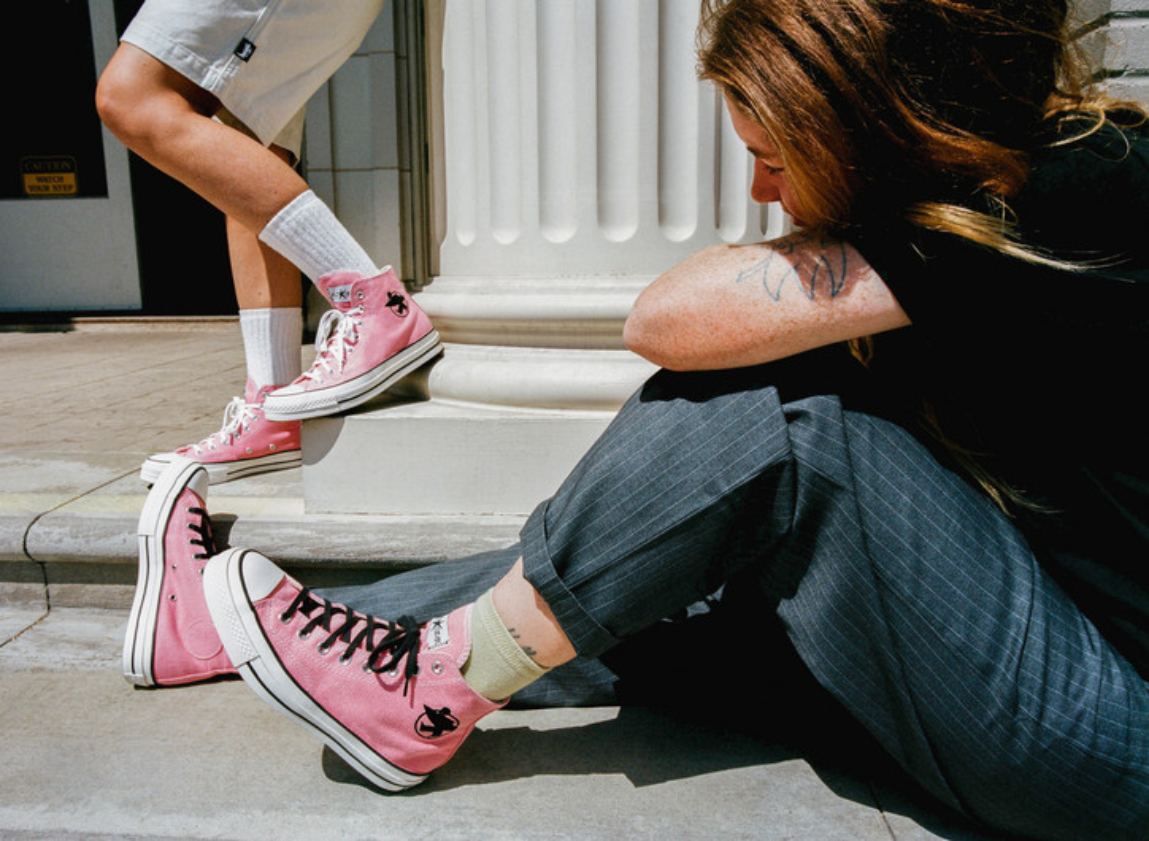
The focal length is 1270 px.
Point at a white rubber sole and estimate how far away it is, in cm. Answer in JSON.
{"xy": [280, 679], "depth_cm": 105.4}
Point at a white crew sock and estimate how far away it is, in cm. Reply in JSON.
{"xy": [316, 240], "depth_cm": 148.0}
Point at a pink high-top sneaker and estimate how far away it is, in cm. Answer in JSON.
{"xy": [349, 670], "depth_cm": 105.9}
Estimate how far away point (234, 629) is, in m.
1.06
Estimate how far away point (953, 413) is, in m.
0.99
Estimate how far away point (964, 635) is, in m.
0.93
